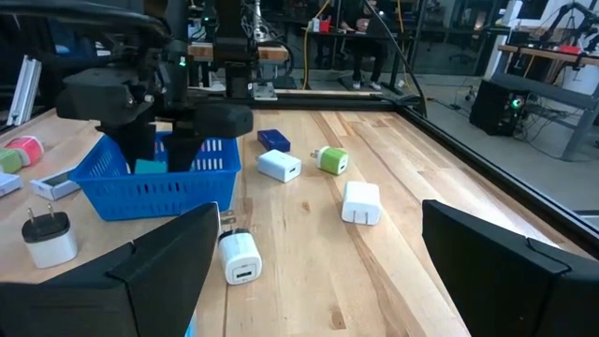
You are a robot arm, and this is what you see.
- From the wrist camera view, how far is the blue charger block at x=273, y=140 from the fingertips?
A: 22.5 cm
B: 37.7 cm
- B
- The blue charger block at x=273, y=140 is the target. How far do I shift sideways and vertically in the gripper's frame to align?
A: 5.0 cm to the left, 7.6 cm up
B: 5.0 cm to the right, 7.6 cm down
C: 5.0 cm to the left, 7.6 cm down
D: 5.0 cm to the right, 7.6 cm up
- C
